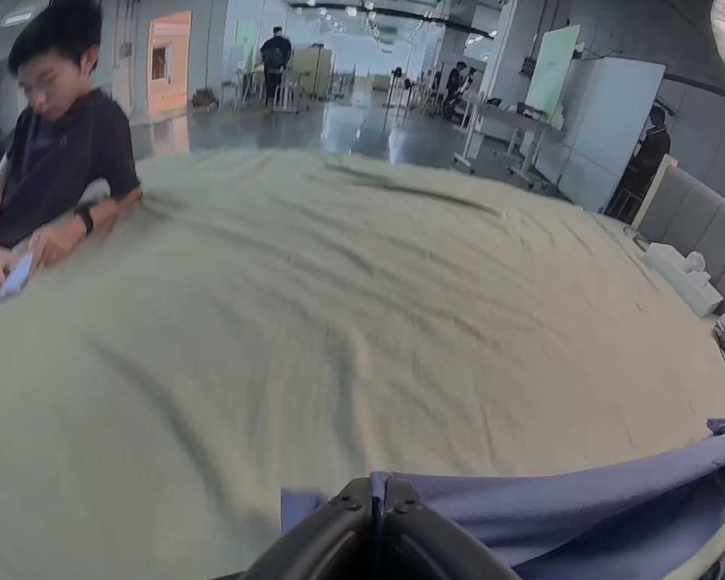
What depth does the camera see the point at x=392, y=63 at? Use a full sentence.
The point at x=392, y=63 has a depth from the camera of 5.671 m.

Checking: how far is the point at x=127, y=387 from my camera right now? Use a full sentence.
The distance between the lens and the point at x=127, y=387 is 0.255 m.

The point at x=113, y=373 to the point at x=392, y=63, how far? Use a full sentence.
The distance of the point at x=113, y=373 from the point at x=392, y=63 is about 7.307 m.

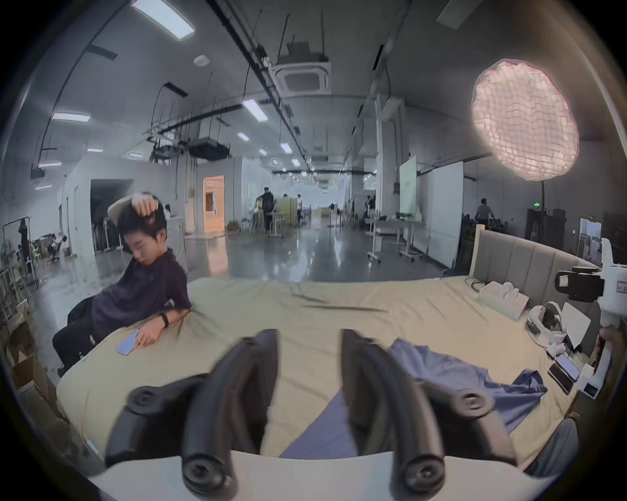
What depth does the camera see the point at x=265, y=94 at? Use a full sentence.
The point at x=265, y=94 has a depth from the camera of 3.362 m.

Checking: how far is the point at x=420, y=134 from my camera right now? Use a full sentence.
The distance between the lens and the point at x=420, y=134 is 5.155 m.

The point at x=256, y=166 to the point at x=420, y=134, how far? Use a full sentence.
The distance of the point at x=256, y=166 from the point at x=420, y=134 is about 6.512 m.

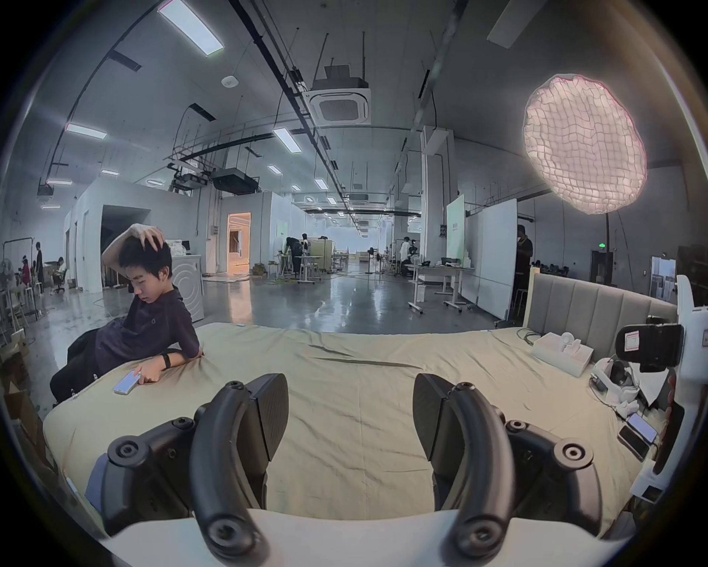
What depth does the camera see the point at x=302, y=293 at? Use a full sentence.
The point at x=302, y=293 has a depth from the camera of 4.387 m.

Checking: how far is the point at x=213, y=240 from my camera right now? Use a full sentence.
The distance between the lens and the point at x=213, y=240 is 6.305 m.

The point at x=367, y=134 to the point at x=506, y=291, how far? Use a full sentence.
The distance of the point at x=367, y=134 from the point at x=506, y=291 is about 6.032 m.

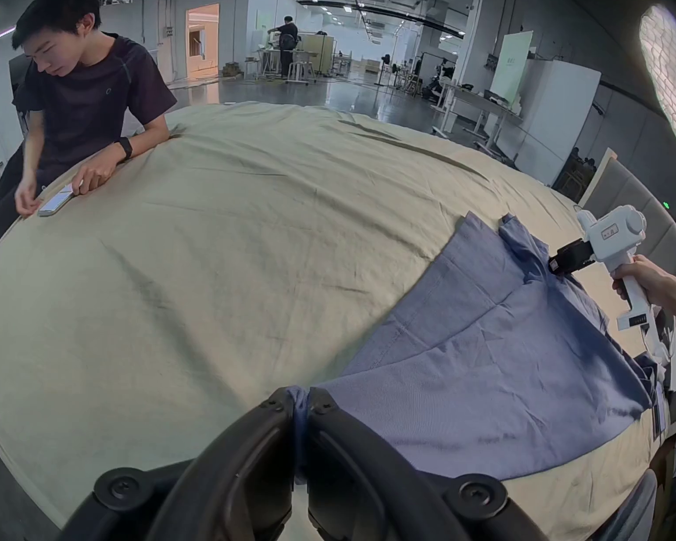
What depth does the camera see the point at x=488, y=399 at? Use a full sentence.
The point at x=488, y=399 has a depth from the camera of 0.193 m.

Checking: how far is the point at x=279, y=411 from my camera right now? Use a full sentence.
The distance between the lens and the point at x=279, y=411 is 0.079 m.

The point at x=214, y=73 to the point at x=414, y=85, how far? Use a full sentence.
The distance of the point at x=214, y=73 from the point at x=414, y=85 is about 5.151 m.

